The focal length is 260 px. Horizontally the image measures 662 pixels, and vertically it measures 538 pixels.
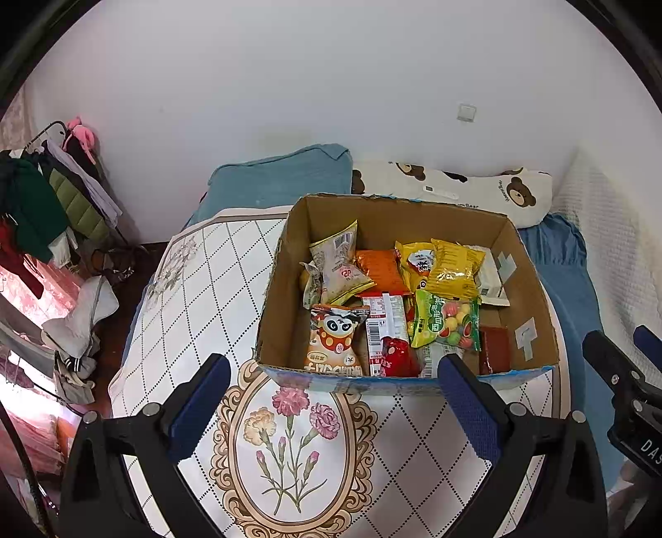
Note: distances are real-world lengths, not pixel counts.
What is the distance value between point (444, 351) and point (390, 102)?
3.339 feet

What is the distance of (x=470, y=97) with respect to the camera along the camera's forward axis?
2.480 ft

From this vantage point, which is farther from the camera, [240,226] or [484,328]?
[240,226]

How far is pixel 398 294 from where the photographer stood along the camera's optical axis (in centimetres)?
34.4

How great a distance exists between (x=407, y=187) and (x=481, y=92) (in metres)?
0.582

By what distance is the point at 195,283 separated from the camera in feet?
1.311

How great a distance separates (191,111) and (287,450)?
1.365 meters

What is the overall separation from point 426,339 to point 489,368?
0.102m

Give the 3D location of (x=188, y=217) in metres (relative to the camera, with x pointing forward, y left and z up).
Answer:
(1.460, 0.960, 0.421)

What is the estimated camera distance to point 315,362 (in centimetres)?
29.8

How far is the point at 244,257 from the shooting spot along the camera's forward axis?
1.394ft

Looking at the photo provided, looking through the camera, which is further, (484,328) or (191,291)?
(191,291)

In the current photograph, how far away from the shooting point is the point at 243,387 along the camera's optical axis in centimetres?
30.7

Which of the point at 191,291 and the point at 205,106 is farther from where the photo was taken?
the point at 205,106

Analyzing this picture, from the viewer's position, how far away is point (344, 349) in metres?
0.292

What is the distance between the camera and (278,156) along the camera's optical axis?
1116 millimetres

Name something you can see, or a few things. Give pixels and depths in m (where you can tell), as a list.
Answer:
- orange pack (382, 271): 0.350 m
- table (206, 290): 0.388 m
- panda pack (334, 339): 0.304 m
- clothes rack (49, 198)
- green candy bag (445, 318): 0.285 m
- open cardboard box (281, 306): 0.297 m

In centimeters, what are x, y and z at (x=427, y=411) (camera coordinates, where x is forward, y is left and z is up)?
(27.8, -12.0, -16.6)
